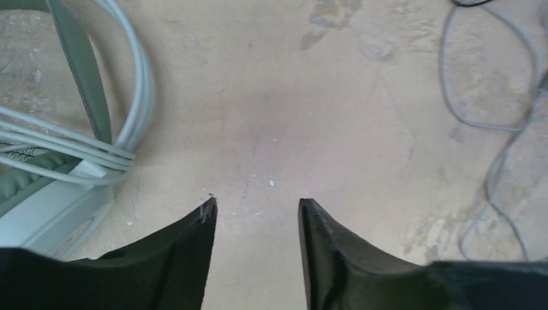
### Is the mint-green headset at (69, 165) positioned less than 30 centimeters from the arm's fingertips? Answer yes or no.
Yes

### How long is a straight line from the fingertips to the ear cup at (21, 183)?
About 12.9 centimeters

